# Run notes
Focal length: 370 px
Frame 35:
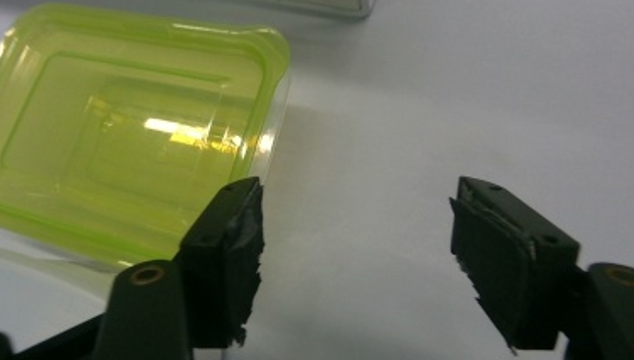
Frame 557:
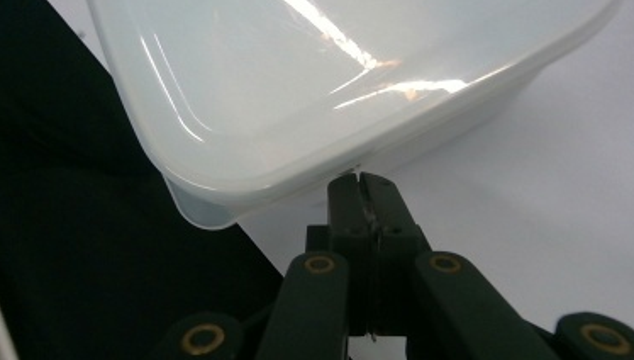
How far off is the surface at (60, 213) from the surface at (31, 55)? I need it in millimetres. approx. 134 millimeters
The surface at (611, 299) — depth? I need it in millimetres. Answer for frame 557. approx. 137 millimeters
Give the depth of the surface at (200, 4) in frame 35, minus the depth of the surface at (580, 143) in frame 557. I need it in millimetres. 88 millimeters
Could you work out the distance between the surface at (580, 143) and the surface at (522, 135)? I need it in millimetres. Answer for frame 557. approx. 22 millimeters
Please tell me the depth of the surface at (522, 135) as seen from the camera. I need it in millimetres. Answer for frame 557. approx. 151 millimeters
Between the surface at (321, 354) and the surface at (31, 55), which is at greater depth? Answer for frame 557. the surface at (31, 55)
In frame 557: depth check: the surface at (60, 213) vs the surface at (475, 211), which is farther the surface at (60, 213)
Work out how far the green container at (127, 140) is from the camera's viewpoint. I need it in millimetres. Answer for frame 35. approx. 218 millimeters
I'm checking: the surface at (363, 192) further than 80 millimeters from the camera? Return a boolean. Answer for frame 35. true
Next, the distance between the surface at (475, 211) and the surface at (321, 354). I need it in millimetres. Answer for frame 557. approx. 119 millimeters
